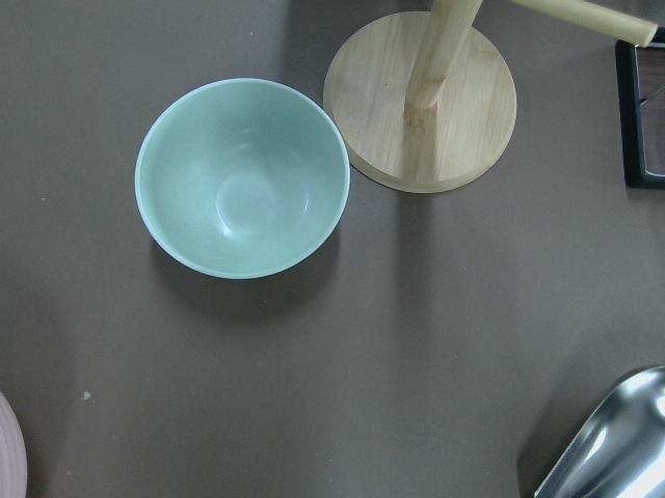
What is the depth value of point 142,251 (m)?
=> 0.349 meters
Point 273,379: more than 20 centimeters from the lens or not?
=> yes
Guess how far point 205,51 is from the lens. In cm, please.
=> 38.4 centimeters
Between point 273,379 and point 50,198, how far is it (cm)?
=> 21.2 centimeters
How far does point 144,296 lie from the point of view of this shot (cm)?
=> 34.2 centimeters
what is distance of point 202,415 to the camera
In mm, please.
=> 326 millimeters
